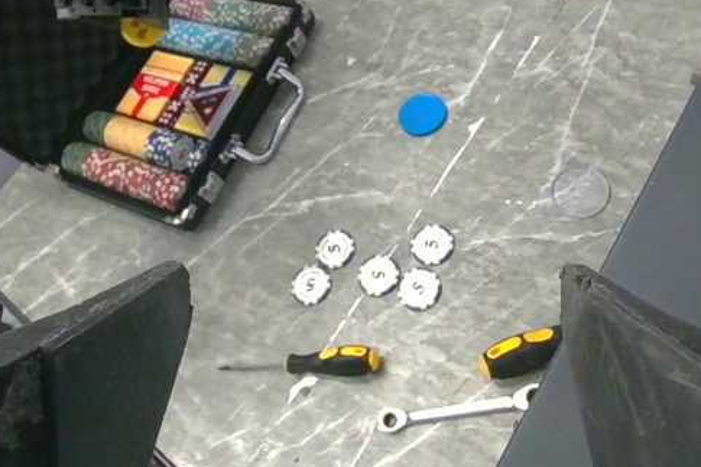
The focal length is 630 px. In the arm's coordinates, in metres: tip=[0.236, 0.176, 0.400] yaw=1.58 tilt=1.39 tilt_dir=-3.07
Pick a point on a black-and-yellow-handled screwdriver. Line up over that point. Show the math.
Black-and-yellow-handled screwdriver: pixel (351, 360)
Spot straight below the gripper: (538, 462)
Offset right in the picture ≈ -0.144 m
Offset up in the picture ≈ 0.081 m
Picture right, in the arm's axes = (cos(yaw), sin(yaw)) = (cos(1.58), sin(1.58)) = (-0.009, 1.000)
Picture up, in the arm's axes = (-sin(yaw), cos(yaw)) = (-1.000, -0.009)
Move = offset right × picture right + offset up × picture up = -0.144 × (-0.009, 1.000) + 0.081 × (-1.000, -0.009) = (-0.080, -0.145) m
Goal = tip + move = (0.236, 0.176) + (-0.080, -0.145) = (0.156, 0.031) m
Distance to move = √((-0.080)² + (-0.145)²) = 0.166 m
Lined up before the move (within 0.02 m)? 0.166 ≥ 0.02, so no
